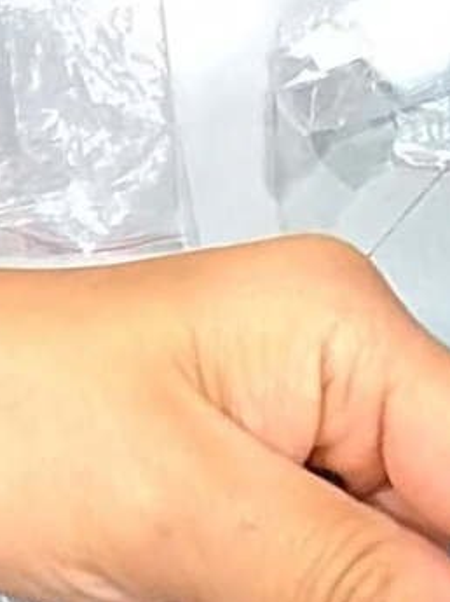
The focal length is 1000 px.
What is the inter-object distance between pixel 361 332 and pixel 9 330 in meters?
0.047

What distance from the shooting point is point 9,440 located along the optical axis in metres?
0.129

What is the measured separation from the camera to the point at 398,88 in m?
0.731

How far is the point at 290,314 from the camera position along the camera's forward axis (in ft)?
0.430

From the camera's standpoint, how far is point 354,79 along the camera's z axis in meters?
0.698

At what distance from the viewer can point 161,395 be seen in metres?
0.128

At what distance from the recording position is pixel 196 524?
0.407ft

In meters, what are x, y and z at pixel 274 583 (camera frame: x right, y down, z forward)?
(0.006, 0.035, 0.126)

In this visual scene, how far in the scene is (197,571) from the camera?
12.6 centimetres

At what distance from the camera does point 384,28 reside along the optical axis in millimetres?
742

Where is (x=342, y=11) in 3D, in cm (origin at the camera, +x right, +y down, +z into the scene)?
(8.9, -21.8, 74.5)

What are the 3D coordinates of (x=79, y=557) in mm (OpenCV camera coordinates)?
(-18, 32, 127)

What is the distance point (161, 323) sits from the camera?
13.1cm
